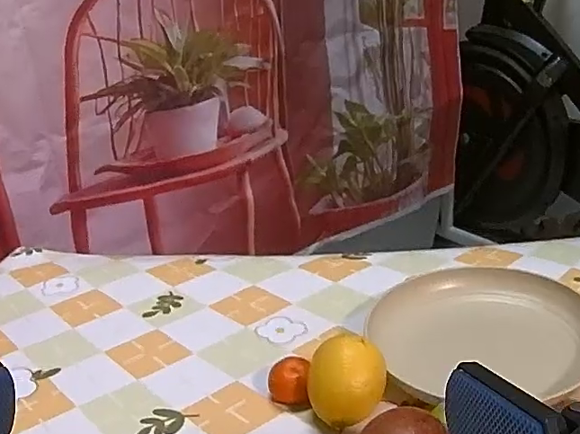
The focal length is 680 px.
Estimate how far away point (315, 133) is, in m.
1.266
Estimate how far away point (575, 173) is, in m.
1.404
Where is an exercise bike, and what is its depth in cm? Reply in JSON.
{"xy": [522, 152], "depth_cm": 146.2}
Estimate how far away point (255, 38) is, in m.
1.129
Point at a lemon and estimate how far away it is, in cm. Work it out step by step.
Location: (348, 367)
Edges: (313, 410), (375, 347)
Apparent size = √((375 − 313)² + (410 − 347)²) = 88 px
Actual size ≈ 6.0 cm
Depth = focal length × actual size / apparent size = 680 × 6.0 / 88 = 46.4 cm
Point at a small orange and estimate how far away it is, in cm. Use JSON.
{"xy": [288, 375], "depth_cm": 47.4}
